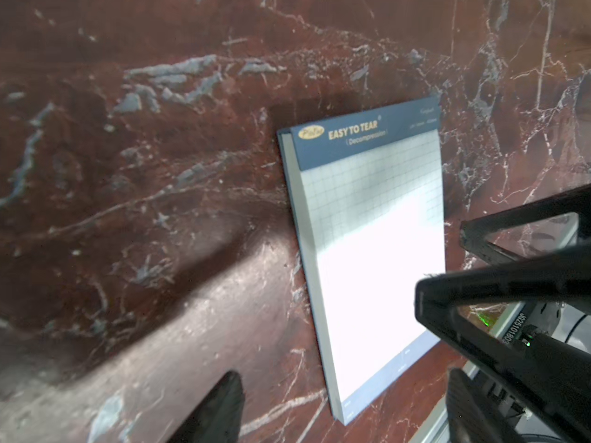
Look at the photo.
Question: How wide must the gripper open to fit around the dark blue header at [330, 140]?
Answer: 16mm

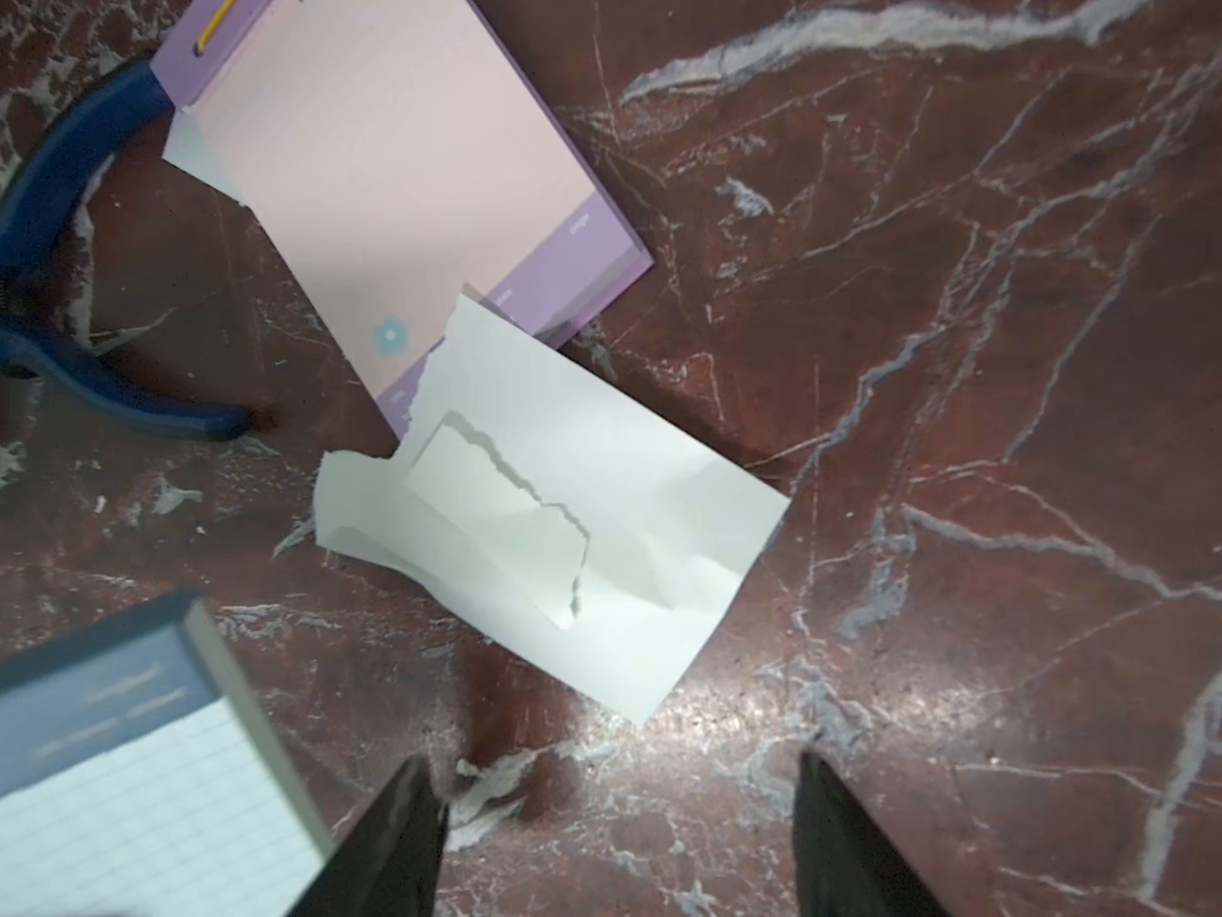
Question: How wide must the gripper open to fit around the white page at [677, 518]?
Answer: 107mm

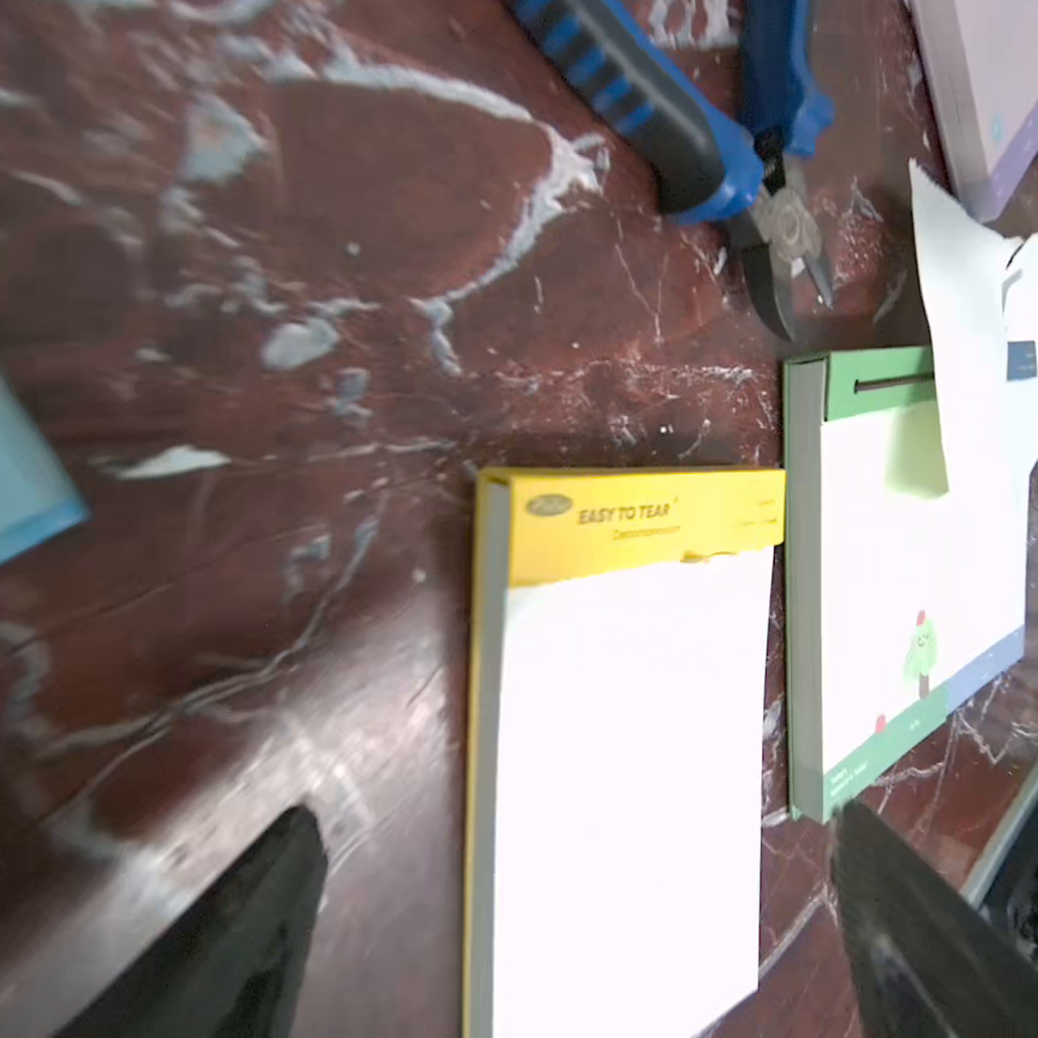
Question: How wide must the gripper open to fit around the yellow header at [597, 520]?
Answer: 21mm

